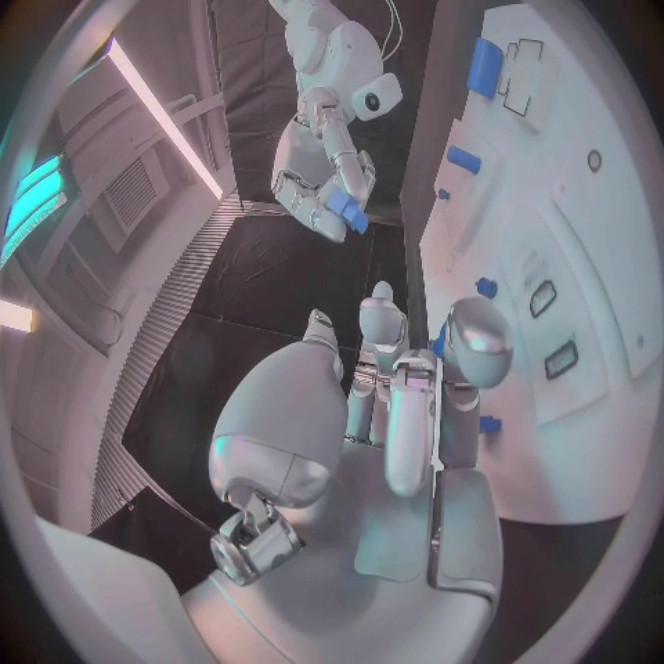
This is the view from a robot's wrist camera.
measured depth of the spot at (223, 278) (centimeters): 114.3
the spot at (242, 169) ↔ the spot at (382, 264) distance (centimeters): 112.0
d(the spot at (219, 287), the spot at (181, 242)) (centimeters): 93.6
